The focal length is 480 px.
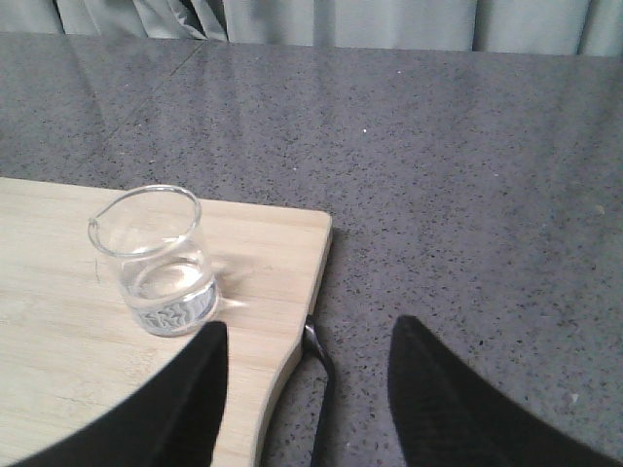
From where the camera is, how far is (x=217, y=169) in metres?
0.382

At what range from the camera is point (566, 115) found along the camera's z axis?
16.80 inches

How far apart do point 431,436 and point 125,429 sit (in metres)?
0.053

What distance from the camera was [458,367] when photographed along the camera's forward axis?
0.295ft

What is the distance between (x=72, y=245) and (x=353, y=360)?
0.600ft

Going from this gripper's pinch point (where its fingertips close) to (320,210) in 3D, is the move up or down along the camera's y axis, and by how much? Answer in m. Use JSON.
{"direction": "up", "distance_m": 0.041}

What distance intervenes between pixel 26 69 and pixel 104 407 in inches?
19.04

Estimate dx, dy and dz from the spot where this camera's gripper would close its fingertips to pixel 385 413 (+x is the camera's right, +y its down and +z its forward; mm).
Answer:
(32, 56, 105)

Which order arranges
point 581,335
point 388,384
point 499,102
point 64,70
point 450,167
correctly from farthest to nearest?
point 64,70, point 499,102, point 450,167, point 581,335, point 388,384

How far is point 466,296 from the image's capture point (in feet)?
0.897

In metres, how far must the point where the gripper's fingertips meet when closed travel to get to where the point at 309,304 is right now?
0.133

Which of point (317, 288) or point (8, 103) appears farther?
point (8, 103)

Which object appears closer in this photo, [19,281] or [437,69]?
[19,281]

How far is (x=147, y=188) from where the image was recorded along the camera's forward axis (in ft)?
0.746

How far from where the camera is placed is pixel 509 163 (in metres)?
0.373

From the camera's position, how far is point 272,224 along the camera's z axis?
0.298m

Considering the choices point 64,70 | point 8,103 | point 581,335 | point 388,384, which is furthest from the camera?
point 64,70

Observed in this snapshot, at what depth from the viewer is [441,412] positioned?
82mm

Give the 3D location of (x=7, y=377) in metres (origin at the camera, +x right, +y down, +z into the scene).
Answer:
(-0.143, 0.072, 0.223)

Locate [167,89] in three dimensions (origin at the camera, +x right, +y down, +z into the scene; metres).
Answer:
(-0.152, -0.138, 0.496)

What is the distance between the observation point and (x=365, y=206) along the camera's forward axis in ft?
1.112

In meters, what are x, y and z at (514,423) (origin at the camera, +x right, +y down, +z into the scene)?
(0.030, 0.030, 0.072)

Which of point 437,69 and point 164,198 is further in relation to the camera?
point 437,69

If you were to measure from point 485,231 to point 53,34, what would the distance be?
2.004ft

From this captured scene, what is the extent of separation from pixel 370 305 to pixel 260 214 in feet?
0.300

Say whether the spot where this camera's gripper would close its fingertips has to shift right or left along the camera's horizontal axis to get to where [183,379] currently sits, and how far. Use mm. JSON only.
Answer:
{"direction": "left", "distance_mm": 24}

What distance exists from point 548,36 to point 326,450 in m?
0.506
